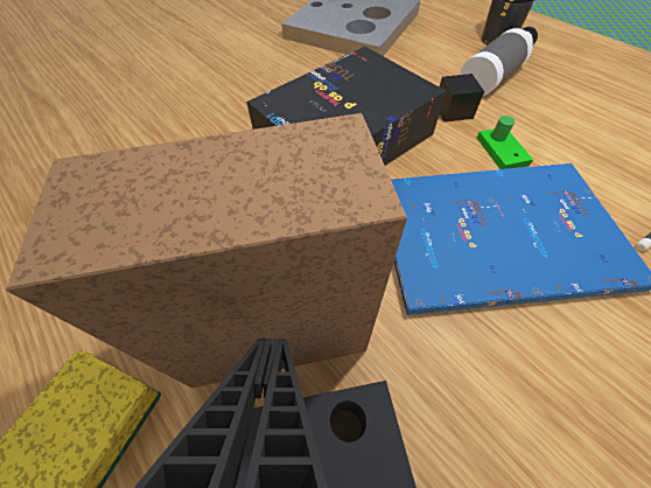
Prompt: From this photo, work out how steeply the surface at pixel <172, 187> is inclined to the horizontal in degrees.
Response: 0 deg

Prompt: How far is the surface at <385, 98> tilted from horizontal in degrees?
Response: 0 deg

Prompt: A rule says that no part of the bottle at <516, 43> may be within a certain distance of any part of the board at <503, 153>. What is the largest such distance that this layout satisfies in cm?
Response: 6.7 cm

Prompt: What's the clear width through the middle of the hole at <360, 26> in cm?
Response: 5.0 cm

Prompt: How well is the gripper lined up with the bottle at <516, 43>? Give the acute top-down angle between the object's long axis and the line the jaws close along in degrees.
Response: 46 deg

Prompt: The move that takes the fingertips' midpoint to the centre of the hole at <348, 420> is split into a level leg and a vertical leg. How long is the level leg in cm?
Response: 4.3 cm

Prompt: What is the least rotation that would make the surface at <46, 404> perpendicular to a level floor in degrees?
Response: 90 deg

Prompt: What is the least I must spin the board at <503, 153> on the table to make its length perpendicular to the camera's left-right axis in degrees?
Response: 12 deg

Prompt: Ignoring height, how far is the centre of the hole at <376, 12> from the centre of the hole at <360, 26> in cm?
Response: 5.8 cm

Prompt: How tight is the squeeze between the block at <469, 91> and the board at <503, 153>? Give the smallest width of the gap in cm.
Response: 3.5 cm

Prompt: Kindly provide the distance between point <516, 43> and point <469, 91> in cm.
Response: 12.3 cm

